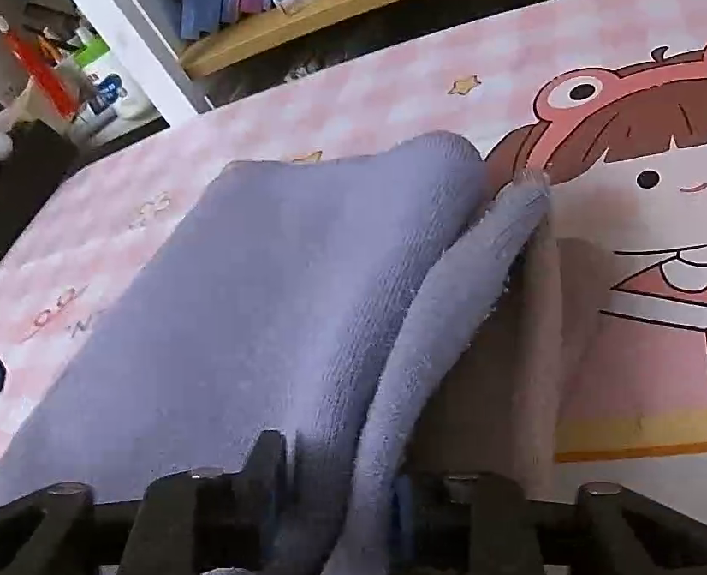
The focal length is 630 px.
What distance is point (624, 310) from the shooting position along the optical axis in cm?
20.1

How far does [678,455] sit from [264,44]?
0.47 meters

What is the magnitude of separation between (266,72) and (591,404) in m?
0.47

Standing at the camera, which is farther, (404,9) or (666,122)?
(404,9)

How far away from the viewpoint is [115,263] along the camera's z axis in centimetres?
42.6

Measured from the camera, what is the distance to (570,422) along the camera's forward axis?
0.18 meters

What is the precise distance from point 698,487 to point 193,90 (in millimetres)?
533

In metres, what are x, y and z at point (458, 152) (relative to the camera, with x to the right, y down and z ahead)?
(0.031, -0.039, 0.182)

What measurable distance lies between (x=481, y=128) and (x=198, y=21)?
0.39 m

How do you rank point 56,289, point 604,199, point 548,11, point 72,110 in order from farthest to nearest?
1. point 72,110
2. point 56,289
3. point 548,11
4. point 604,199

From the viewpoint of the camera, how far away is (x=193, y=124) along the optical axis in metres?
0.55

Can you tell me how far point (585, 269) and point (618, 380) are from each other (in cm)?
5.1

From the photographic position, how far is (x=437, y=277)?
0.15 metres

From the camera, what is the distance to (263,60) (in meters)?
0.56

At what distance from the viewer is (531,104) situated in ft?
1.03

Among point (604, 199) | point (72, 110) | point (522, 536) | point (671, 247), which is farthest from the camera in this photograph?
point (72, 110)

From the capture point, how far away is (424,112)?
1.181 feet

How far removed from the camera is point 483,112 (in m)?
0.33

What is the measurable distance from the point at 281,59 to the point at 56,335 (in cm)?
31.7

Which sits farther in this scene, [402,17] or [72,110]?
[72,110]

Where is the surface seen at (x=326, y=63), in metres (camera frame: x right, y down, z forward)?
(-0.023, -0.197, 0.541)

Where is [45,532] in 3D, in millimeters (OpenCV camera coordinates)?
(-39, 31, 71)

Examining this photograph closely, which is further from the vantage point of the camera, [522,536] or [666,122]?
[666,122]
